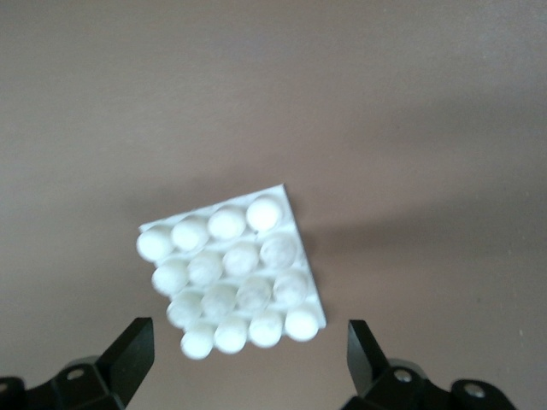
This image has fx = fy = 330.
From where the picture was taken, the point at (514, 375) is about 0.27 m away.
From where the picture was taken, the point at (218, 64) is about 0.24 m away.
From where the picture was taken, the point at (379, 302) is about 0.27 m away.
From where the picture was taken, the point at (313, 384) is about 0.30 m away.
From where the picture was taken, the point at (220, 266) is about 0.27 m away.
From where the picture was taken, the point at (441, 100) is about 0.22 m away.
